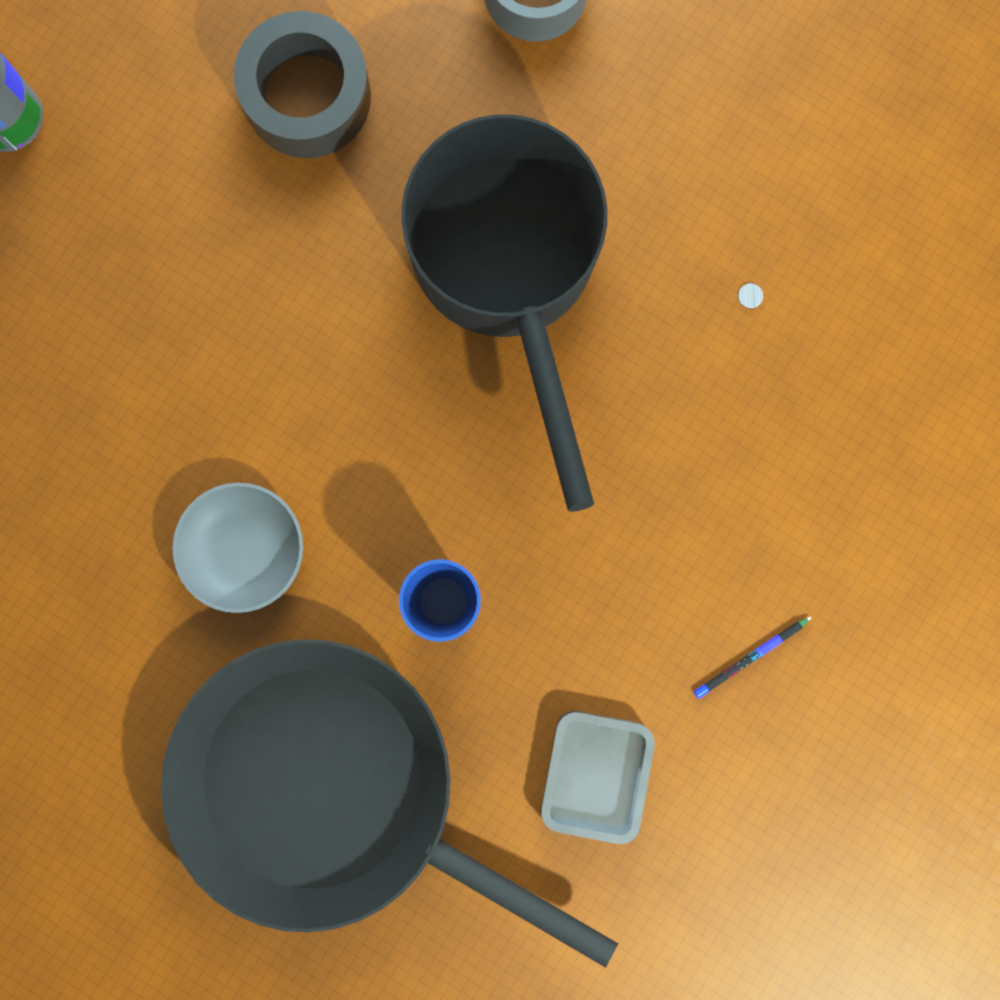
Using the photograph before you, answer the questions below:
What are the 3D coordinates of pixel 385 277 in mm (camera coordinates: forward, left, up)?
(1188, 102, 198)

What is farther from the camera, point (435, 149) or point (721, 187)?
point (721, 187)

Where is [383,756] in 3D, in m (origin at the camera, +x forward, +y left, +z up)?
(1.149, 0.100, -0.221)

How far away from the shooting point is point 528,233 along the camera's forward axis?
46.79 inches

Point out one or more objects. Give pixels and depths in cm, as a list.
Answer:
- bowl (237, 547): 116.3 cm

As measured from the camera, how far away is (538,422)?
3.868 ft

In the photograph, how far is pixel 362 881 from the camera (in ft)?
3.721

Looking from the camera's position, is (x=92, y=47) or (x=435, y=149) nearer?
(x=435, y=149)

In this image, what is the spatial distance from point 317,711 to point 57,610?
0.243 meters

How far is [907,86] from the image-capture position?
1.208 m

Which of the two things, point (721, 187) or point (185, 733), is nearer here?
point (185, 733)

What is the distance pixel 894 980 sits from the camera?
114.3 centimetres

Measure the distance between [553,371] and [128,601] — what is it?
423 millimetres

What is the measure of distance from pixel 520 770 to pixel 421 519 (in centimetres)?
23.4

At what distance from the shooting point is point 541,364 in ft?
3.539

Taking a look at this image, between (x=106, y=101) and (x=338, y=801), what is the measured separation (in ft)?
2.151

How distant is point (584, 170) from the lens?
44.24 inches

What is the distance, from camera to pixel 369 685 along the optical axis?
1.154 metres
